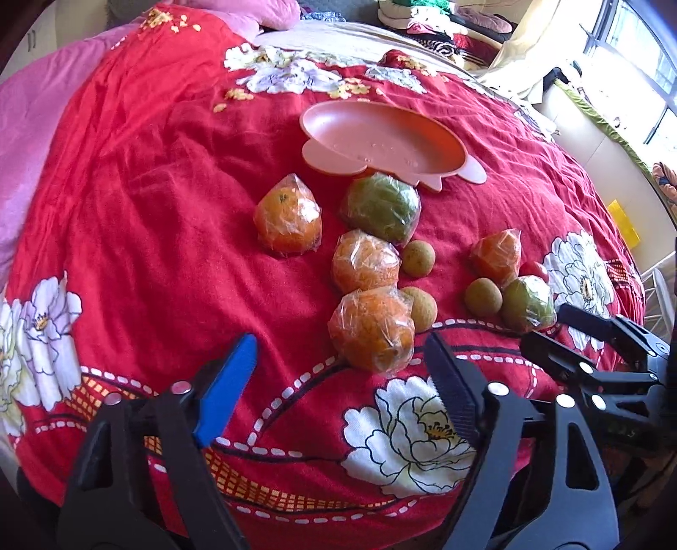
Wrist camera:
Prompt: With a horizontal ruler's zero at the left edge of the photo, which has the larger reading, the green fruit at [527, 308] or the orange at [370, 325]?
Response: the green fruit

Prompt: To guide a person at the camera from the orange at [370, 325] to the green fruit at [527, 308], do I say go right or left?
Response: right

